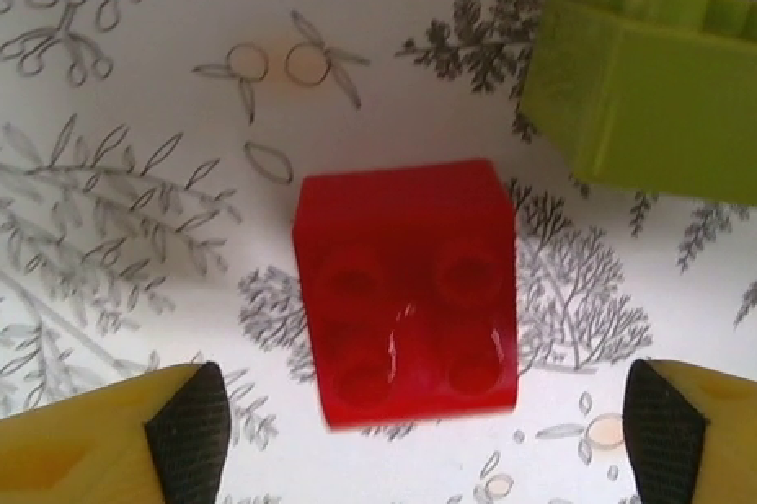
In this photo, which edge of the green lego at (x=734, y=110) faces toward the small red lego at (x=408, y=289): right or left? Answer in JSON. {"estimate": "left"}
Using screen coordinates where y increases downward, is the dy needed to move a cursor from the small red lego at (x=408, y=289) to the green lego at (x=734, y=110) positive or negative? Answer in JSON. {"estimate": "negative"}
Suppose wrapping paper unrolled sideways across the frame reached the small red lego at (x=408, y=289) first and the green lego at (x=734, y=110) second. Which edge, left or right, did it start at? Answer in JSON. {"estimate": "left"}
